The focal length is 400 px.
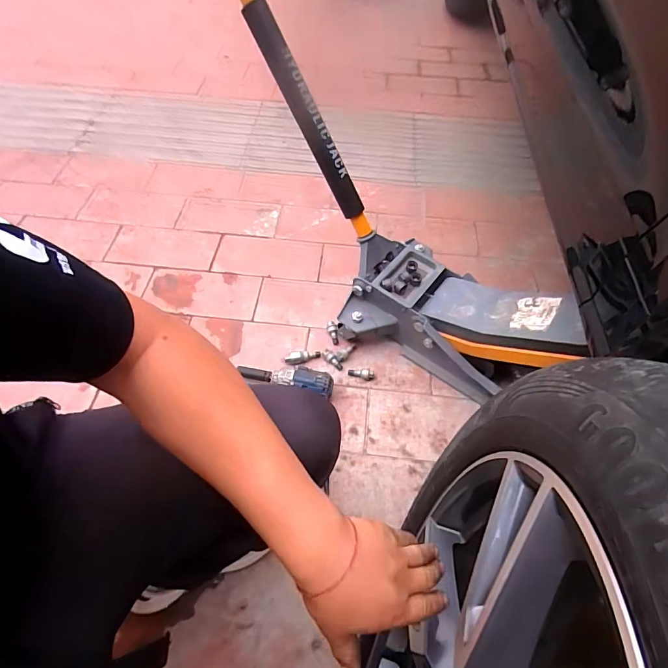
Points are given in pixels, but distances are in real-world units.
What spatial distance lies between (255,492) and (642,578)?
9.43 inches

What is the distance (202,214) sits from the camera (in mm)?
1183

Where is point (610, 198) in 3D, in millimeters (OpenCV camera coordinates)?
(880, -431, 1257)

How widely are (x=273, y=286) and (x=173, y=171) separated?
58.4 cm

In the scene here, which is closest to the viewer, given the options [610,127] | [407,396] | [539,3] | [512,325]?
[512,325]

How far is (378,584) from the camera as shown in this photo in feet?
1.072

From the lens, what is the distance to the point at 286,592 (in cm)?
69.0

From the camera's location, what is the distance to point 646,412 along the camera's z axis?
0.715 ft

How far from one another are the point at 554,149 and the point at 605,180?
0.670 ft

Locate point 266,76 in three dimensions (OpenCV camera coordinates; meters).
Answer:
(-0.282, -1.080, 1.656)

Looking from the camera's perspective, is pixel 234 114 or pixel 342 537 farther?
pixel 234 114

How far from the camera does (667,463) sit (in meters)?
0.187

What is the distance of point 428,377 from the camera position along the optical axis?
0.918m

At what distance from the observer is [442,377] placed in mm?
917

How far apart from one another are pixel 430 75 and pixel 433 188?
2.295 feet

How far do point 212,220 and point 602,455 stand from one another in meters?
1.147

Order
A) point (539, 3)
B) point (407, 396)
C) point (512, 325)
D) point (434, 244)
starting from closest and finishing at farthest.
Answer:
point (512, 325) → point (407, 396) → point (434, 244) → point (539, 3)

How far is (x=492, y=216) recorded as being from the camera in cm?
120.8

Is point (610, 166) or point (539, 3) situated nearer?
point (610, 166)

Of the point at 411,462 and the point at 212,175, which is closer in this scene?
the point at 411,462

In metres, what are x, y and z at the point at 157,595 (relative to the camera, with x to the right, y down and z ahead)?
(-0.278, 0.412, 0.622)

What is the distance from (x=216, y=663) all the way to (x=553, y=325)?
2.647ft

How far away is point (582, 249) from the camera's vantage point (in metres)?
1.005
